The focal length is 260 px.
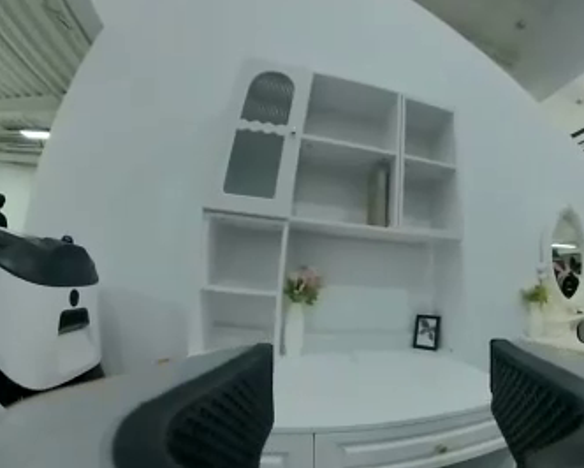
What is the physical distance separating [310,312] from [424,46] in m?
1.778

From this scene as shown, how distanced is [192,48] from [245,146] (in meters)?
0.875

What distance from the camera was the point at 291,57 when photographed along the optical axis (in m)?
1.320

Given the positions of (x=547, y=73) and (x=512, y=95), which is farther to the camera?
(x=547, y=73)

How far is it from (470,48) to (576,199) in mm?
1458

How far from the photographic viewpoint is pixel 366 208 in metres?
1.193

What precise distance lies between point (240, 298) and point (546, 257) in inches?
68.02

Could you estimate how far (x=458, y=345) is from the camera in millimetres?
911

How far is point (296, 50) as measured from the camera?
4.363ft

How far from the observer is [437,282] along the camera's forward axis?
1105 mm

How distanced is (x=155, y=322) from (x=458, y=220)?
1.342 meters

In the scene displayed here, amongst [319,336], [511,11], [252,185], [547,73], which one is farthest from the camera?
[547,73]

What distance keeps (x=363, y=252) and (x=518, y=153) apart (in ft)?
4.209

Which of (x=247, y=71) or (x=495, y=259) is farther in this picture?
(x=495, y=259)

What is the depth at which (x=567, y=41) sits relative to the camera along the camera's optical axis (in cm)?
251.5

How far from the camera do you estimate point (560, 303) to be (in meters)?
1.072

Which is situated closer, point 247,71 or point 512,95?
point 247,71

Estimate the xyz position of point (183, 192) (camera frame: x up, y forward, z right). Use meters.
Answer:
(0.175, 1.212, -0.484)

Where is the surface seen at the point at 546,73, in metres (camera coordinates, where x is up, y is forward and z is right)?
(3.553, 3.322, 5.134)

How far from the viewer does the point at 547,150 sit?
1274mm

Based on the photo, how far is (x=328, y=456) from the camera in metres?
0.523

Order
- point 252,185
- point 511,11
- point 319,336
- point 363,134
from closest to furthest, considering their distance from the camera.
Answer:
point 252,185 → point 319,336 → point 363,134 → point 511,11

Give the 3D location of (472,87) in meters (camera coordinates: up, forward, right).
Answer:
(1.003, 1.330, 1.136)
